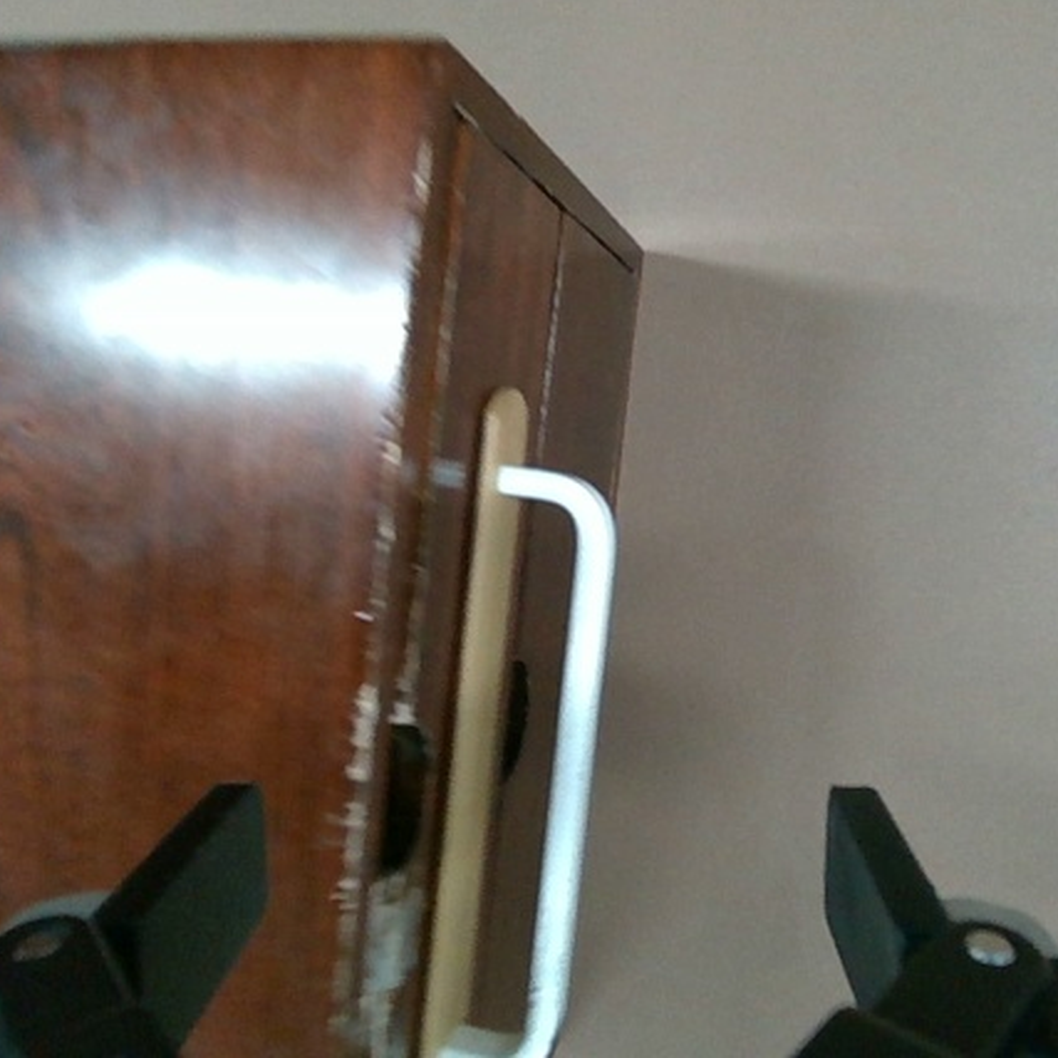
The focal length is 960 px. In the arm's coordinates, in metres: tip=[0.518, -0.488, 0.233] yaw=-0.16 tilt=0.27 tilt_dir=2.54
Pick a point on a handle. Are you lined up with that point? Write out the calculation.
Handle: pixel (571, 734)
Where the gripper would land: (721, 636)
Error right in the picture ≈ -0.019 m
Error up in the picture ≈ -0.003 m
Picture right, in the arm's axes = (cos(yaw), sin(yaw)) = (cos(-0.16), sin(-0.16)) = (0.987, -0.159)
Picture up, in the arm's axes = (-sin(yaw), cos(yaw)) = (0.159, 0.987)
Move = error right × picture right + error up × picture up = -0.019 × (0.987, -0.159) + (-0.003) × (0.159, 0.987) = (-0.019, 0.000) m
New position = tip + move = (0.518, -0.488) + (-0.019, 0.000) = (0.499, -0.488) m
Distance to move = √((-0.019)² + 0.000²) = 0.019 m
Lined up (within 0.02 m)? 0.019 < 0.02, so yes
